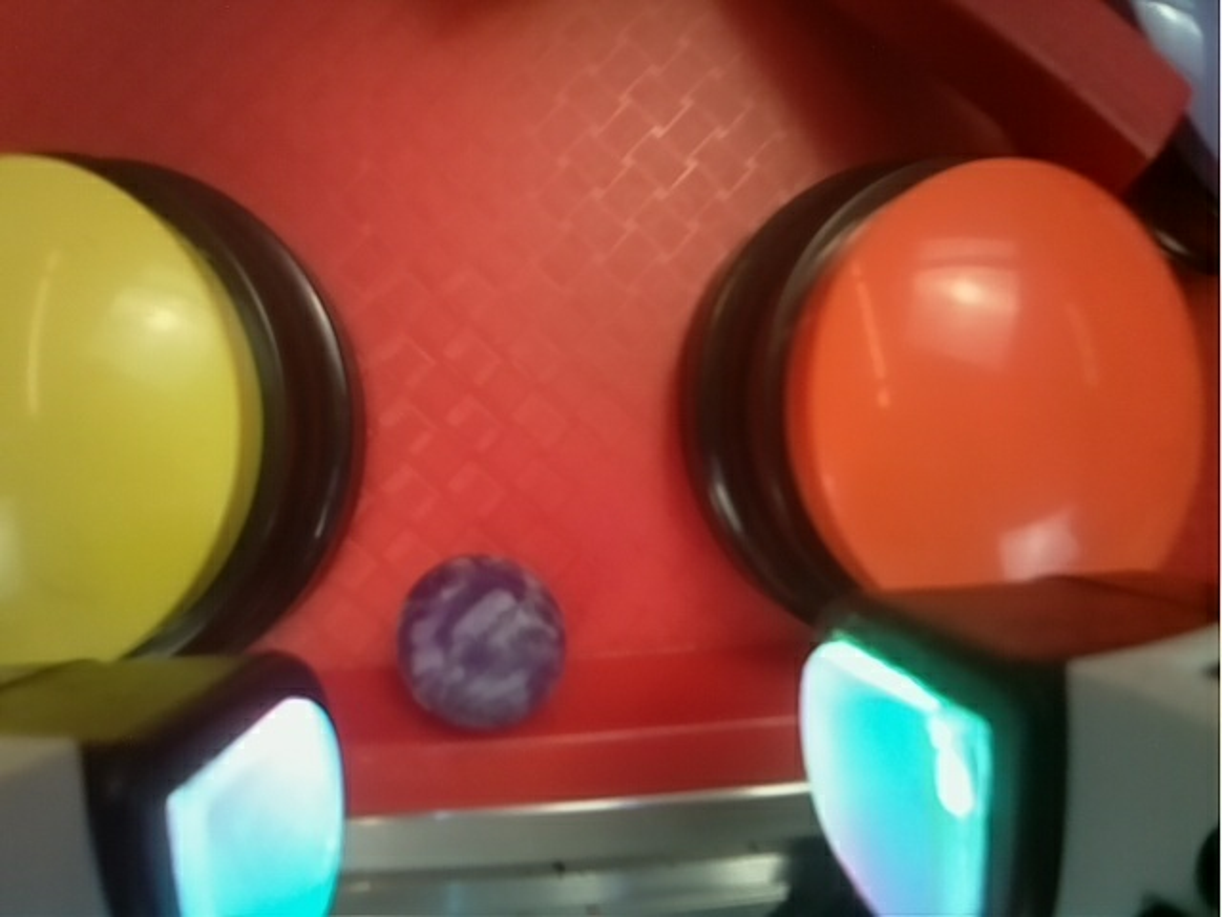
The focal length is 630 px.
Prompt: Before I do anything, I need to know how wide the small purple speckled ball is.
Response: Something like 0.9 inches.

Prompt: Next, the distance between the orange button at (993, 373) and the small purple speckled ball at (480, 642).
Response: Roughly 3.2 inches in a straight line.

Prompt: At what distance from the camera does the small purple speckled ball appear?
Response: Its depth is about 3.4 inches.

